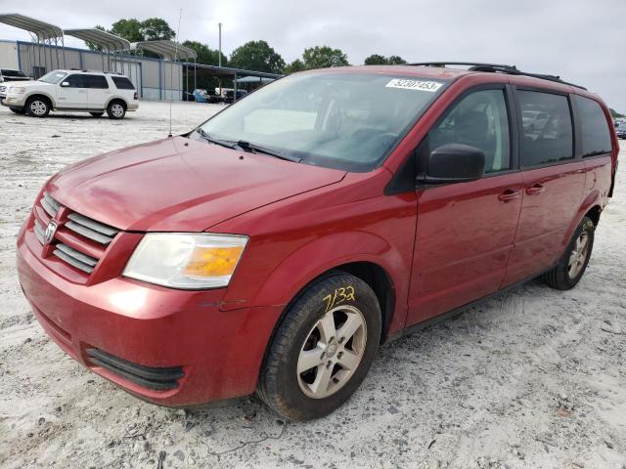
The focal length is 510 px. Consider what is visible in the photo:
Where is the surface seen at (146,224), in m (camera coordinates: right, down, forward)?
(-0.66, -0.04, 2.03)

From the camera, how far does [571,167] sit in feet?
12.9

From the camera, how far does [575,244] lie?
14.8ft

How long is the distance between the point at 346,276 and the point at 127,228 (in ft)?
3.24

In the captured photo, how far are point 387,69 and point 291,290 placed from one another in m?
1.84

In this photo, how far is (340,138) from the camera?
2.83 metres

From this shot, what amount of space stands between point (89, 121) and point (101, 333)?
17779 mm

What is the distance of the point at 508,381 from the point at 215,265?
2.01m

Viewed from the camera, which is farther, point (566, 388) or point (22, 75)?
point (22, 75)

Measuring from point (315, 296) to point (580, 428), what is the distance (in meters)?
1.61

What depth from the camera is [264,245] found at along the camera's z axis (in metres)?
2.04

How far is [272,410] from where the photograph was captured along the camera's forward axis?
2.54 meters

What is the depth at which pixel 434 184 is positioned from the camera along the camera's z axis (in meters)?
2.69

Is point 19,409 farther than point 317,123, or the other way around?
point 317,123

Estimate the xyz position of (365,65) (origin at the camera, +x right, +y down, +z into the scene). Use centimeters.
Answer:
(36, -117, 354)

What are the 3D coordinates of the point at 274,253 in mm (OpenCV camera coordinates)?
(-157, 78, 2074)

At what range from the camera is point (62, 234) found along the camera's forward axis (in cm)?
226

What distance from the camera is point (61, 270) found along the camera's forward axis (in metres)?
2.18

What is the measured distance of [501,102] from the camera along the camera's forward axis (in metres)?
3.28

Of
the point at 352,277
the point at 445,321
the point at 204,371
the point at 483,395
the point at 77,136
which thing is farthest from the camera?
the point at 77,136

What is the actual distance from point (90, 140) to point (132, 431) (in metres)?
11.5

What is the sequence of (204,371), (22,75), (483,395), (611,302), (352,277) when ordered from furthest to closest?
(22,75)
(611,302)
(483,395)
(352,277)
(204,371)

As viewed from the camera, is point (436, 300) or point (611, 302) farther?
point (611, 302)
